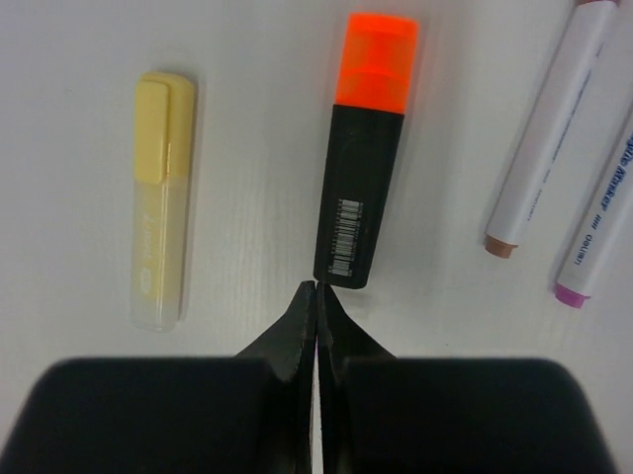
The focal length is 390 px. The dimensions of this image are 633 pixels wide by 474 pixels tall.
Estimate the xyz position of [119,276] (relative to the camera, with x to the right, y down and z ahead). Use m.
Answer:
(-0.102, 0.018, 0.196)

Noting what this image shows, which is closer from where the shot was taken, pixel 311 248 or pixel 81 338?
pixel 311 248

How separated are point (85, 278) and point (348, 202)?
145 millimetres

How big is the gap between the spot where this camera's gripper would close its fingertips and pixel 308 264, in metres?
0.03

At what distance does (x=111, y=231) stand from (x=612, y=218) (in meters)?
0.22

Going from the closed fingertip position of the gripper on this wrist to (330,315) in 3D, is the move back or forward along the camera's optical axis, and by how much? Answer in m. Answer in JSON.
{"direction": "back", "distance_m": 0.042}

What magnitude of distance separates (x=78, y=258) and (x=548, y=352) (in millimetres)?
229

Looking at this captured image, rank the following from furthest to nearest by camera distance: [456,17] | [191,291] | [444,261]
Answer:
1. [191,291]
2. [444,261]
3. [456,17]

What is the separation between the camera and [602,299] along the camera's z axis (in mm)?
157

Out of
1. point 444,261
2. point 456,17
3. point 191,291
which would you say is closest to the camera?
point 456,17

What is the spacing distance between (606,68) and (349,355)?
0.466ft

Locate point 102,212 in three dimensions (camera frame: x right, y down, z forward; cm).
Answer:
(-10.7, -1.4, 18.9)

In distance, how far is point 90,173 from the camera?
0.605 ft

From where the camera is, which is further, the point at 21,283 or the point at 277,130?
the point at 21,283

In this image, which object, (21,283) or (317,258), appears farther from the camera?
(21,283)

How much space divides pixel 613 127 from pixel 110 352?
0.833 feet

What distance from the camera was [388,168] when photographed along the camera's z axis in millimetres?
150

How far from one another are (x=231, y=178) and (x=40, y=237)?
112mm

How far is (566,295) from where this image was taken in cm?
15.4

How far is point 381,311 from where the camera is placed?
175 mm

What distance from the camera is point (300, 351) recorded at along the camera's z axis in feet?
0.27

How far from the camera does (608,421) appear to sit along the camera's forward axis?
169mm

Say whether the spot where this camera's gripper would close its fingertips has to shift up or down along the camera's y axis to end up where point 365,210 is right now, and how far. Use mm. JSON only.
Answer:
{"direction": "up", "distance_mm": 31}

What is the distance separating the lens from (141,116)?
0.521ft

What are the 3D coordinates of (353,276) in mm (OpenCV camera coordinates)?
(14, 15, 162)

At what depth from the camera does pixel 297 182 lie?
0.17m

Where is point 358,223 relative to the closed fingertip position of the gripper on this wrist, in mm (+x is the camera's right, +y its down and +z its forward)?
(17, -26, 6)
